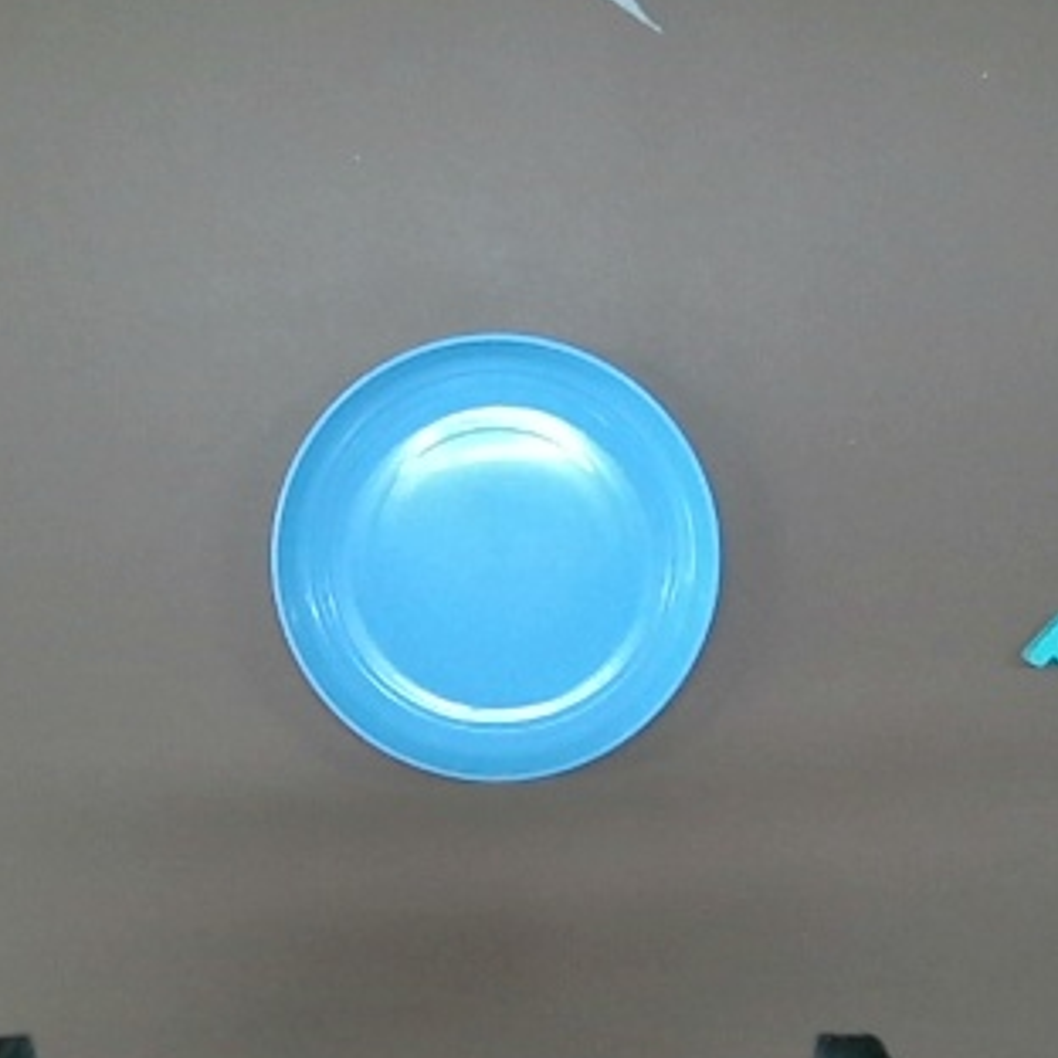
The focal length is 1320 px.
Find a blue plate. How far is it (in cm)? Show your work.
Position in the image: (496, 534)
Edges: (276, 557), (717, 557)
Size in pixels = 717 − 276 = 441 px
Real size ≈ 19.4 cm
Distance from the camera = focal length × real size ÷ size in pixels = 1320 × 19.4 ÷ 441 = 58.1 cm
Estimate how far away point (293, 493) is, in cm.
57.8
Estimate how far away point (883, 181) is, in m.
0.594
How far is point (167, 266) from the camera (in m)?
0.594
